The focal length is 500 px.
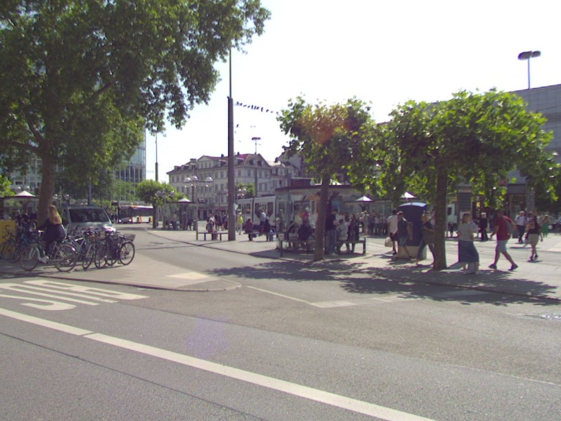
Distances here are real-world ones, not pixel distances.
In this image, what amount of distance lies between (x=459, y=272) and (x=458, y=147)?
11.4 ft

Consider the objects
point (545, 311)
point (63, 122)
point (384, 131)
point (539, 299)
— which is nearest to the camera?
point (545, 311)

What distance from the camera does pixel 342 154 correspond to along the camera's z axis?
16.2 metres

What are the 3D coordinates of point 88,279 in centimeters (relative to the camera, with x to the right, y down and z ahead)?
(-471, 165, 1191)

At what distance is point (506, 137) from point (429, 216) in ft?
11.8

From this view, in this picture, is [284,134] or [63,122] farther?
[63,122]

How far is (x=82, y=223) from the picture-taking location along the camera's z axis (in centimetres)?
1870

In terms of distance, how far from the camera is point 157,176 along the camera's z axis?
63.4 meters

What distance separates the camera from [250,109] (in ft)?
97.4

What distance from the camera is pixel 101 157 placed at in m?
28.9

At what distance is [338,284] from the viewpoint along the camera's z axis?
1237cm

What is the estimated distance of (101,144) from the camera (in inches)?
1115

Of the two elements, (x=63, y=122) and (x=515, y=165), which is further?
(x=63, y=122)

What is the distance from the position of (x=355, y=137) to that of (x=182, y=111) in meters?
13.1

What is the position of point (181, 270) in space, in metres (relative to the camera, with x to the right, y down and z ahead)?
(-2.86, 1.68, 14.27)

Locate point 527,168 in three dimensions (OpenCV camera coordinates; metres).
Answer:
(5.68, -0.96, 12.68)

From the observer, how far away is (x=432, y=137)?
14570mm

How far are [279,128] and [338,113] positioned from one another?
2.11 m

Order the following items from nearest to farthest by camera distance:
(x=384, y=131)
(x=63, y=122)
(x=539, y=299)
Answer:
1. (x=539, y=299)
2. (x=384, y=131)
3. (x=63, y=122)

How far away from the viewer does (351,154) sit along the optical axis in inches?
619

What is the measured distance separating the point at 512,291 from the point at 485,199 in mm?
6255

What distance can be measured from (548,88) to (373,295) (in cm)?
6834

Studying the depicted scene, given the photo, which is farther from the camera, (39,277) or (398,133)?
(398,133)
